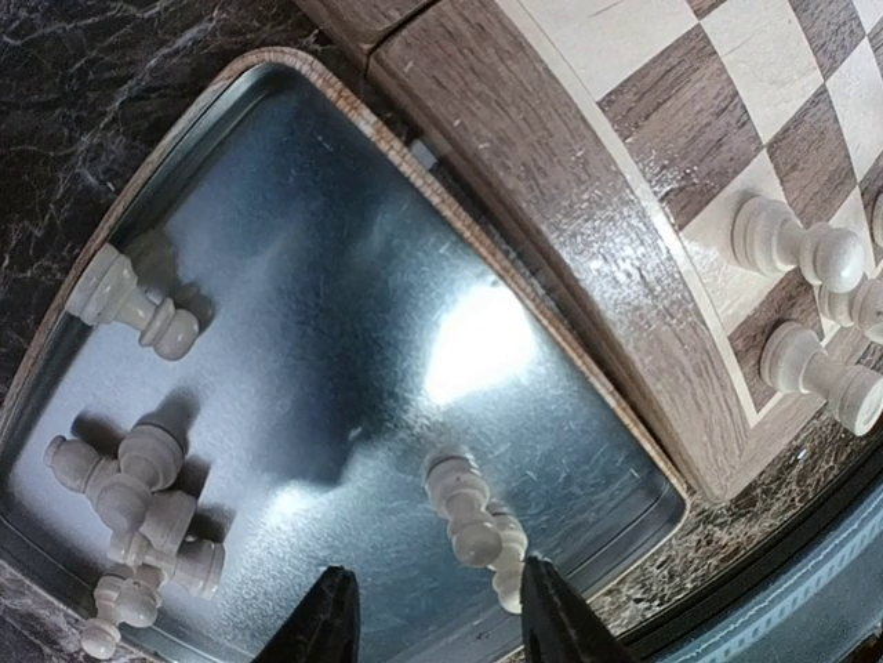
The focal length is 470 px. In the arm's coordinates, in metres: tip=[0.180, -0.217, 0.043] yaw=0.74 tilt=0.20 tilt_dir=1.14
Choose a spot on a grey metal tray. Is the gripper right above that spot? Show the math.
Grey metal tray: pixel (341, 362)
Going straight down, the gripper lands at: (418, 499)
Error right in the image ≈ -0.015 m
Error up in the image ≈ 0.041 m
Image right, in the arm's axes = (cos(yaw), sin(yaw)) = (cos(0.74), sin(0.74)) = (0.738, 0.674)
Image up, in the arm's axes = (-sin(yaw), cos(yaw)) = (-0.674, 0.738)
Move = error right * image right + error up * image up = -0.015 * (0.738, 0.674) + 0.041 * (-0.674, 0.738) = (-0.039, 0.020) m
Goal = tip + move = (0.180, -0.217) + (-0.039, 0.020) = (0.141, -0.197) m
Distance to move = sqrt((-0.039)^2 + 0.020^2) = 0.044 m
Lined up (within 0.02 m)? 0.044 >= 0.02, so no
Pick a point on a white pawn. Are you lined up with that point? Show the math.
White pawn: pixel (105, 296)
Going straight down, the gripper lands at: (418, 499)
Error right in the image ≈ -0.060 m
Error up in the image ≈ 0.065 m
Image right, in the arm's axes = (cos(yaw), sin(yaw)) = (cos(0.74), sin(0.74)) = (0.738, 0.674)
Image up, in the arm's axes = (-sin(yaw), cos(yaw)) = (-0.674, 0.738)
Move = error right * image right + error up * image up = -0.060 * (0.738, 0.674) + 0.065 * (-0.674, 0.738) = (-0.088, 0.008) m
Goal = tip + move = (0.180, -0.217) + (-0.088, 0.008) = (0.092, -0.209) m
Distance to move = sqrt((-0.088)^2 + 0.008^2) = 0.088 m
Lined up (within 0.02 m)? 0.088 >= 0.02, so no
